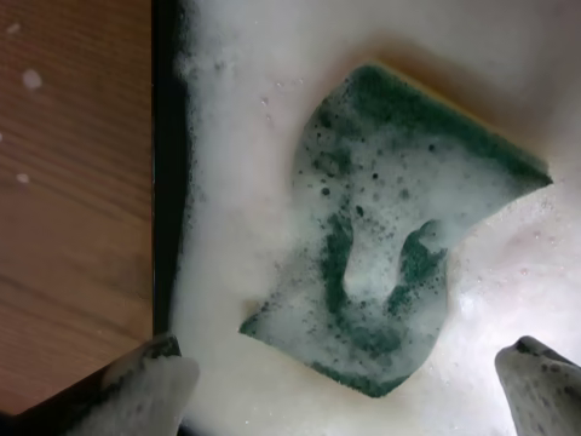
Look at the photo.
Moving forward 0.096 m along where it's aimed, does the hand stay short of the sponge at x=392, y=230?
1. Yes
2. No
2
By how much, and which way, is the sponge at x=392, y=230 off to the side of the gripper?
17 mm to the right.
